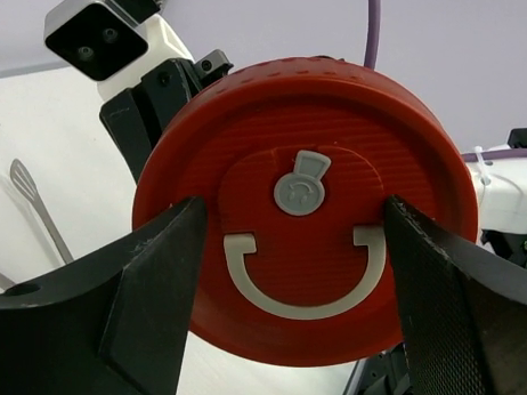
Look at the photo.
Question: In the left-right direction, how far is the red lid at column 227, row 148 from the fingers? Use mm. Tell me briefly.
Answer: Close to 20 millimeters left.

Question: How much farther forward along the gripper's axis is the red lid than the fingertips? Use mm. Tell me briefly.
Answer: 9 millimeters.

